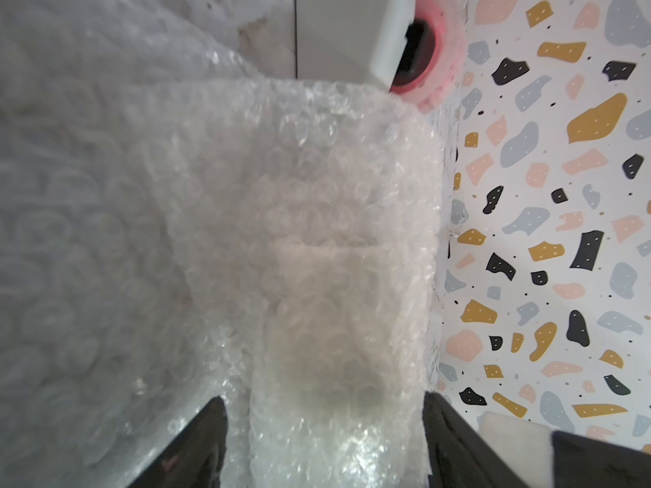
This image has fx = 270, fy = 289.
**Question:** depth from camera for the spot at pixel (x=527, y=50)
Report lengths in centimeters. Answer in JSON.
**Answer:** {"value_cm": 37}

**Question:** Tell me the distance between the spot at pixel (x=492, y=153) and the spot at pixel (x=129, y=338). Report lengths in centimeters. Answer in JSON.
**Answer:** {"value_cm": 48}

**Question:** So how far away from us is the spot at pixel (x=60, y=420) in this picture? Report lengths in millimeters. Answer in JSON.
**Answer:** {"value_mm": 74}

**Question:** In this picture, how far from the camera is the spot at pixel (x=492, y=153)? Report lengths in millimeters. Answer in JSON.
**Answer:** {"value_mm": 412}

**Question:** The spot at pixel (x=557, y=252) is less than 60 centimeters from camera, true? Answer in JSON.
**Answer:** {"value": true}

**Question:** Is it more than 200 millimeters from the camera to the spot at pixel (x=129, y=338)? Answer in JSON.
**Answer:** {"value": false}

